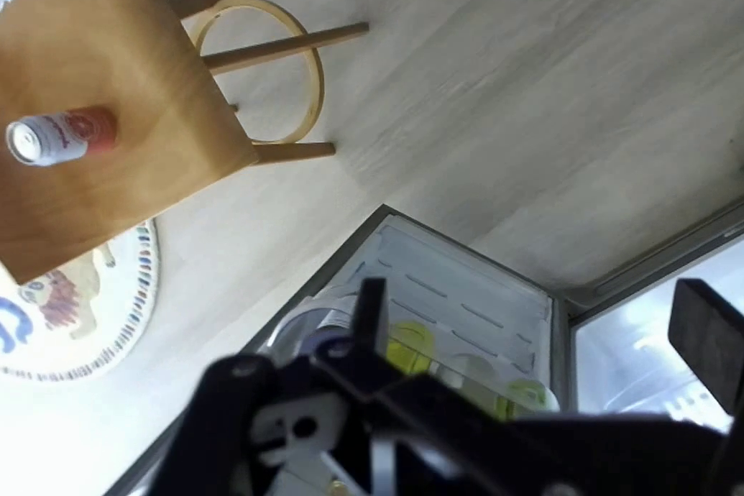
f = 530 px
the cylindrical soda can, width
About 6.5 cm.
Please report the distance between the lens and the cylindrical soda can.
About 69.5 cm.
